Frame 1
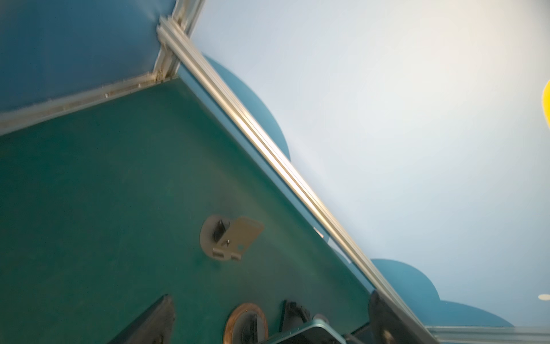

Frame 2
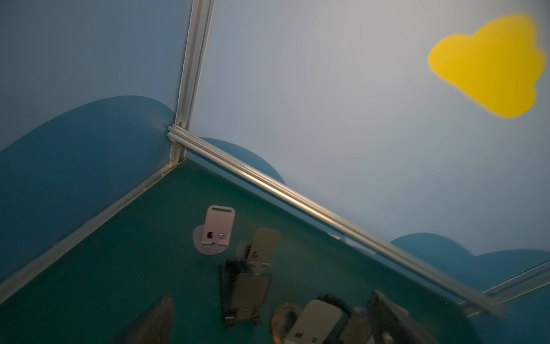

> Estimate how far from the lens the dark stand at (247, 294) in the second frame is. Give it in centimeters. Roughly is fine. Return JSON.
{"result_cm": 34}
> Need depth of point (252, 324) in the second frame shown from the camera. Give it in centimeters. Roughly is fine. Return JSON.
{"result_cm": 37}
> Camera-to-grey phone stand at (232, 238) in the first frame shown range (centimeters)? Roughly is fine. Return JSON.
{"result_cm": 32}
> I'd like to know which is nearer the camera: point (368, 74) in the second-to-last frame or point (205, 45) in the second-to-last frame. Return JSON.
{"result": "point (368, 74) in the second-to-last frame"}
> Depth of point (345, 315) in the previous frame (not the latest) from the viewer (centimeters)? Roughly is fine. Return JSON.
{"result_cm": 55}
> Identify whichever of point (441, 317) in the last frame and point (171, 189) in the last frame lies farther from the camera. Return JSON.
{"result": "point (441, 317) in the last frame"}
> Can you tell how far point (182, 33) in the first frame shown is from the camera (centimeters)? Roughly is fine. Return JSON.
{"result_cm": 39}
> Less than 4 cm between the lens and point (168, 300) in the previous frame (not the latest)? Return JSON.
{"result": false}
